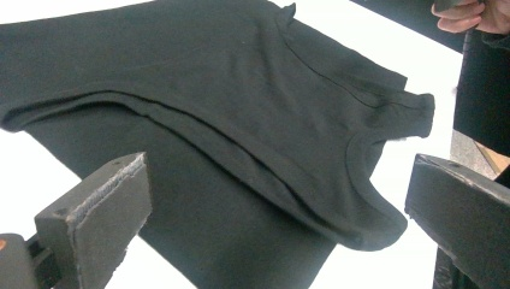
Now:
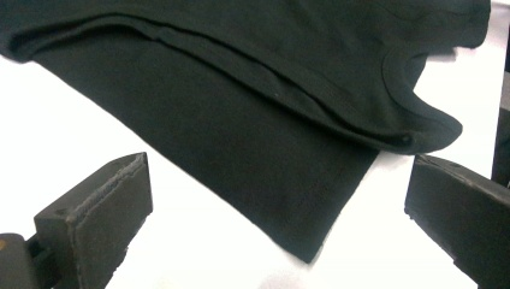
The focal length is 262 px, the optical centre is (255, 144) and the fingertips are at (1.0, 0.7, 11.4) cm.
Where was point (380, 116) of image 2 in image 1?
[341, 204]
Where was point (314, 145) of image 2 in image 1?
[281, 230]
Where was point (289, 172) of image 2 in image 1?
[257, 258]
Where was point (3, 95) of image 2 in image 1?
out of view
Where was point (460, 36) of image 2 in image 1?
[412, 128]
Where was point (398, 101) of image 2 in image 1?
[357, 190]
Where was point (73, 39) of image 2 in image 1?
[66, 111]
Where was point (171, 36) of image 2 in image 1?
[159, 114]
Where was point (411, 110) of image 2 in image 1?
[367, 200]
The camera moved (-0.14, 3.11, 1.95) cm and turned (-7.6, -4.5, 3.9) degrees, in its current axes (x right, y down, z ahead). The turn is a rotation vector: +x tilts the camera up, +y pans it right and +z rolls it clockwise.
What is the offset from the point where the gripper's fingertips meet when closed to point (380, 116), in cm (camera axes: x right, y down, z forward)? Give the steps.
In image 1: (341, 204)
Lens distortion: small
With the camera's turn undone = (341, 204) rotated by (7.6, 4.5, -3.9) degrees = (365, 163)
Parallax in y = 163 − 116 = 47 px
Pixels from centre = 163 − 144 = 19 px
Depth = (focal length × move down − pixels from centre × move ahead) ÷ parallax = (262 × 3.11 − 19 × 1.95) ÷ 47 = (814.82 − 37.05) ÷ 47 = 777.77 ÷ 47 = 16.5 cm
Right of the camera = (x − centre x) × depth ÷ focal length = (380 − 255) × 16.5 ÷ 262 = 7.9 cm
Down from the camera = (y − centre y) × depth ÷ focal length = (116 − 144) × 16.5 ÷ 262 = -1.8 cm
Offset = (right, down, depth) − fingertips = (7.9, -1.8, 16.5) − (1.0, 0.7, 11.4) = (6.9, -2.5, 5.1) cm
Between the fingers? no
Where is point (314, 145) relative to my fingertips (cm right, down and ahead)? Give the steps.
In image 1: (281, 230)
Lens distortion: small
With the camera's turn undone = (281, 230) rotated by (7.6, 4.5, -3.9) degrees = (305, 191)
Parallax in y = 191 − 145 = 46 px
Pixels from centre = 191 − 144 = 47 px
Depth = (focal length × move down − pixels from centre × move ahead) ÷ parallax = (262 × 3.11 − 47 × 1.95) ÷ 46 = (814.82 − 91.65) ÷ 46 = 723.17 ÷ 46 = 15.7 cm
Right of the camera = (x − centre x) × depth ÷ focal length = (314 − 255) × 15.7 ÷ 262 = 3.5 cm
Down from the camera = (y − centre y) × depth ÷ focal length = (145 − 144) × 15.7 ÷ 262 = 0.1 cm
Offset = (right, down, depth) − fingertips = (3.5, 0.1, 15.7) − (1.0, 0.7, 11.4) = (2.5, -0.6, 4.3) cm
Between the fingers? no
